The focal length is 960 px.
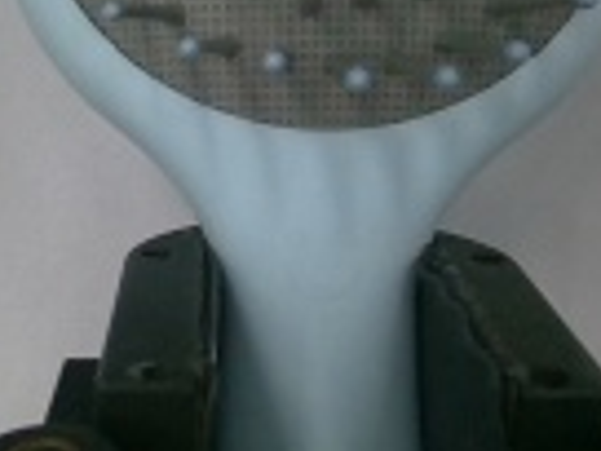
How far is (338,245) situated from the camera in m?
0.078

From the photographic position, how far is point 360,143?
0.260 feet

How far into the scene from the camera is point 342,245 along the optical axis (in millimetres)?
78

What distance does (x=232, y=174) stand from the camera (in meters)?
0.079

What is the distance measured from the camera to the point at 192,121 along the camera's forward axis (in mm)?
80

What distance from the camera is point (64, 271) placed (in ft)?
0.429

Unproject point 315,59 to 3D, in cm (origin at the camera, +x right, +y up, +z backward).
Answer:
(0.1, 1.4, -7.9)

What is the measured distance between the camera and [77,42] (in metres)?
0.082

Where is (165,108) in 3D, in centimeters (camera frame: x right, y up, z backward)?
(-1.1, 1.0, -8.0)

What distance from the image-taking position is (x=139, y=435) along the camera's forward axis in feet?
0.208

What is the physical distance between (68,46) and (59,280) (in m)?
0.055

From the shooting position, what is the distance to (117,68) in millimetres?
81

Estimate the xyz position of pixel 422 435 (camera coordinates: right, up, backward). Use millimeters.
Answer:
(10, -17, -79)
